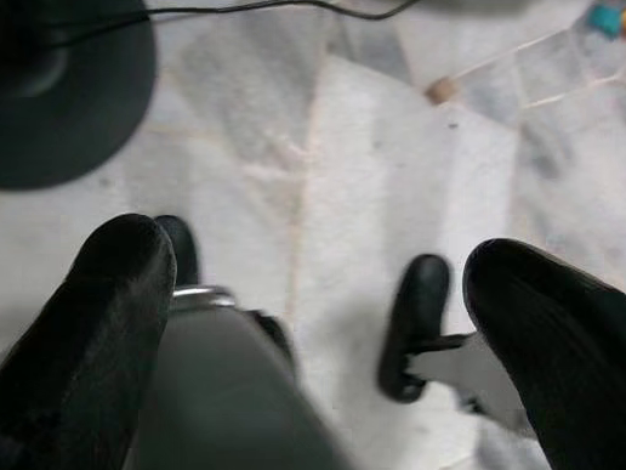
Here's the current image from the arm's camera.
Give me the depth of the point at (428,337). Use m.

0.622 m.

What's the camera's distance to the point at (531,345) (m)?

0.082 m.

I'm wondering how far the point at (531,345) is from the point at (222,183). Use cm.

53.0 cm.

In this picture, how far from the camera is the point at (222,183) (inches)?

23.1 in.

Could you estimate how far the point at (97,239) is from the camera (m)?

0.088 m.

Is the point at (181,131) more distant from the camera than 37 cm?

Yes.

